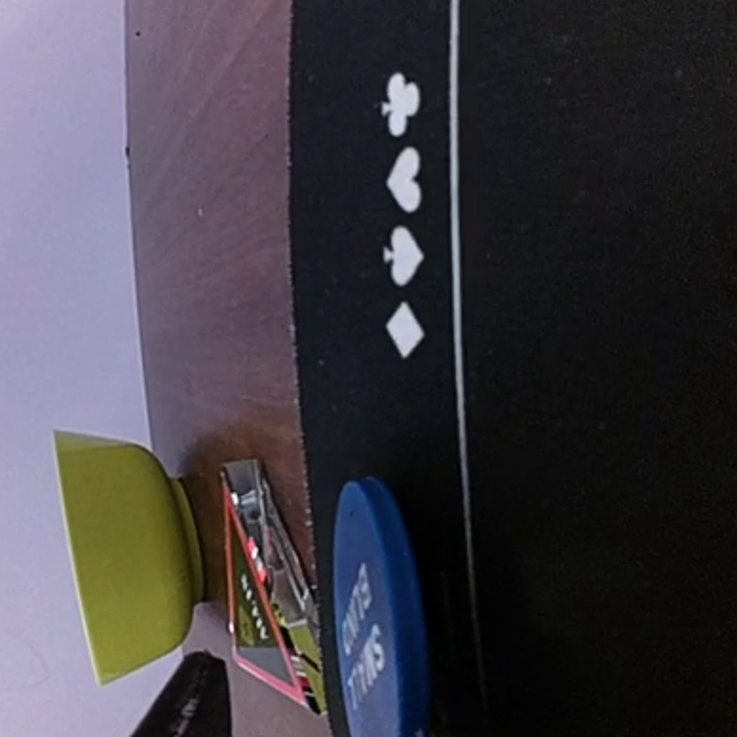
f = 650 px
**Does a rightward nudge carry the green bowl located at (x=135, y=553) away from the centre or toward the centre of the image?
A. away from the centre B. toward the centre**
B. toward the centre

**If this photo were printed and then turned round through a full circle, which side would the green bowl located at (x=135, y=553) be on, left or right?
A. left B. right**
A. left

